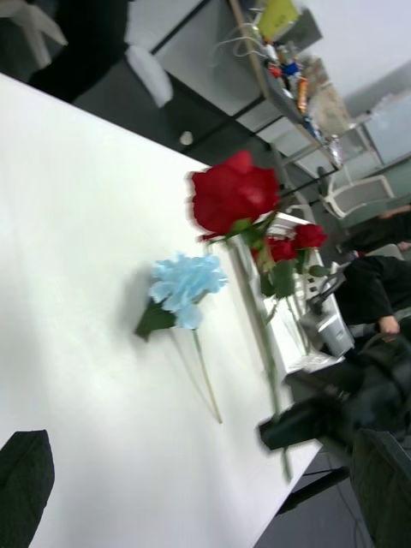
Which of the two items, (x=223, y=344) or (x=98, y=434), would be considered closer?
(x=98, y=434)

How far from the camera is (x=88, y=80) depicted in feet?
3.85

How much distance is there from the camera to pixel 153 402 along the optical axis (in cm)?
45.4

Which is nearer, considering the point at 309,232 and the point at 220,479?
the point at 220,479

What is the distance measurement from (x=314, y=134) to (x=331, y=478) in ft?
7.05

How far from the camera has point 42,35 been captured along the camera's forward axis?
1478 millimetres

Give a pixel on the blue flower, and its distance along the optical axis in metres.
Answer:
(185, 287), 0.454 metres

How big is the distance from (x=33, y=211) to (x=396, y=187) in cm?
504.9

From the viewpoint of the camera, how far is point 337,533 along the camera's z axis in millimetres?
2297

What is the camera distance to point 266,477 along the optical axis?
0.60 m

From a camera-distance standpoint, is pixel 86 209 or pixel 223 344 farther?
pixel 223 344

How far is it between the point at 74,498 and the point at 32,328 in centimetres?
17.9

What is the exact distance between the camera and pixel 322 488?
1.25 m

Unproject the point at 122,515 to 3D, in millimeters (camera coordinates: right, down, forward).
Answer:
(-90, 268, 368)

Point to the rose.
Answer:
[234,195]

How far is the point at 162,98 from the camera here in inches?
86.29

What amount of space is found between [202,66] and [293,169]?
6.707ft

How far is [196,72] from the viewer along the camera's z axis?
2.46 m

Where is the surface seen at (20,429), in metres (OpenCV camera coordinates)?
(-0.176, 0.149, 0.318)
